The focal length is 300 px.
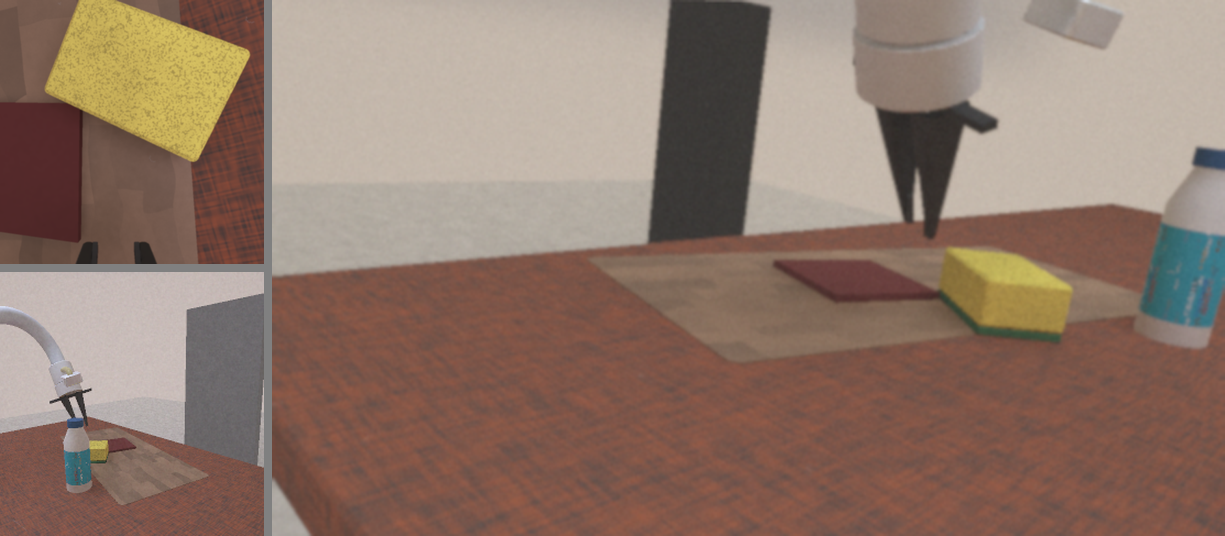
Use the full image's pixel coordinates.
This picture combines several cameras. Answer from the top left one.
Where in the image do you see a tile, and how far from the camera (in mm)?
[22,168], 200 mm

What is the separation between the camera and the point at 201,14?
181 millimetres

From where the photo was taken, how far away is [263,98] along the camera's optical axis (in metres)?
0.178

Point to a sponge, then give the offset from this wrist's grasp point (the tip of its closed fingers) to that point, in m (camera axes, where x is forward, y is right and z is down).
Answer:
[145,74], offset (0.016, 0.014, -0.079)

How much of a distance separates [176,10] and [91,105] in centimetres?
8.1

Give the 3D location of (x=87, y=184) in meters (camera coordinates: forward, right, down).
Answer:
(0.199, -0.030, 0.035)

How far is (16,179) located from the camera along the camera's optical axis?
0.201m

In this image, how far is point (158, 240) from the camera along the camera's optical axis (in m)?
0.192

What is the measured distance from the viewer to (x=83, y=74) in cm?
15.5

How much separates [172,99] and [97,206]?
0.094 metres

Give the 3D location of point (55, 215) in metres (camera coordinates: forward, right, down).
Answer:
(0.198, -0.052, 0.057)

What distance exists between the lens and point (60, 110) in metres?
0.192

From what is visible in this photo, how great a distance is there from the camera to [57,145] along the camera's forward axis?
0.194 metres

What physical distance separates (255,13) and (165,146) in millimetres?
95

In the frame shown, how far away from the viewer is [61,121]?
19.3cm

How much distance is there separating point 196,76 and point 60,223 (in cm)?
12.9
